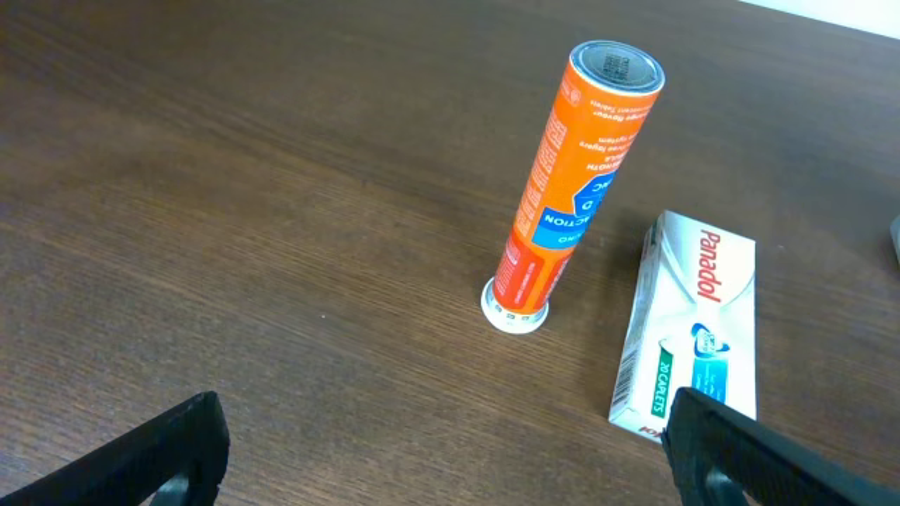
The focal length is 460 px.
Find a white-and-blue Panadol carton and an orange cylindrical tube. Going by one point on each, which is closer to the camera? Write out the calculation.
White-and-blue Panadol carton: pixel (689, 339), depth ≈ 20.7 cm
Orange cylindrical tube: pixel (613, 78), depth ≈ 13.0 cm
Compare the depths: 13.0 < 20.7
Answer: orange cylindrical tube
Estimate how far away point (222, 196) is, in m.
0.26
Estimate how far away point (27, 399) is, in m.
0.19
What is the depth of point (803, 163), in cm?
33.8
